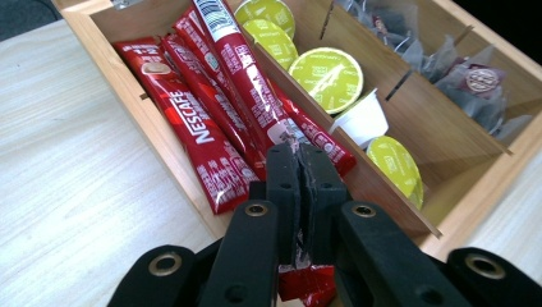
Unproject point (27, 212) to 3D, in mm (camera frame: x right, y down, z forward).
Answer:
(-160, 39, 180)

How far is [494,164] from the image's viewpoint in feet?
0.48

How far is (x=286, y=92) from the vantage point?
161mm

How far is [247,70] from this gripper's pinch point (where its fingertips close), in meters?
0.05

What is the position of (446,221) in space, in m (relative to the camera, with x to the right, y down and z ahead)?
(0.082, 0.032, 0.129)

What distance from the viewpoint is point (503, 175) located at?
0.473 feet

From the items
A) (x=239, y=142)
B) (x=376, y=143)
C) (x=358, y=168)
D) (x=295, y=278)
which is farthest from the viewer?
(x=376, y=143)

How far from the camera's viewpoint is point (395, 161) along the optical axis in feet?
0.58

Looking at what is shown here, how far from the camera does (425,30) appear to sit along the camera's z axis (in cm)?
21.3

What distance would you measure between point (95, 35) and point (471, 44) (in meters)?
0.24

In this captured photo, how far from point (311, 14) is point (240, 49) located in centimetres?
11.2

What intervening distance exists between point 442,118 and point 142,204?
20.5 centimetres

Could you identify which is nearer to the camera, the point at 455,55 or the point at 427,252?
the point at 427,252

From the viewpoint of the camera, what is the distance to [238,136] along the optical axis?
0.12 metres

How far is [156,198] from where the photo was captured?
7.61 inches

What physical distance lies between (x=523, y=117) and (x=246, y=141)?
179mm

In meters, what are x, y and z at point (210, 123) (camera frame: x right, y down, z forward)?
(-0.030, -0.015, 0.135)

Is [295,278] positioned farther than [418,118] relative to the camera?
No

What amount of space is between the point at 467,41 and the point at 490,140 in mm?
86

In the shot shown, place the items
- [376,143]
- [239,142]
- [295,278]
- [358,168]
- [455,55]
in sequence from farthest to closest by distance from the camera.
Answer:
[455,55] > [376,143] > [358,168] > [239,142] > [295,278]

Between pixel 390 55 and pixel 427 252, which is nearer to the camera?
pixel 427 252

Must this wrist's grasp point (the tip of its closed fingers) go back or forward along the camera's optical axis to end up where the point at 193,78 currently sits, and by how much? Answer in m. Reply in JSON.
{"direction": "forward", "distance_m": 0.034}

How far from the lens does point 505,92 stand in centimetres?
19.7

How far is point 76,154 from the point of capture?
200 mm

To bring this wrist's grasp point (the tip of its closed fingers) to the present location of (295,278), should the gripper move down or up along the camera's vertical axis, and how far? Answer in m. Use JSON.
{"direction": "down", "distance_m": 0.032}

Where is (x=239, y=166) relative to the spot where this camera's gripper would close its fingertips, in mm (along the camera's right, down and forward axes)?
(-23, -2, 5)

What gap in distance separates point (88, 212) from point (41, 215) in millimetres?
29
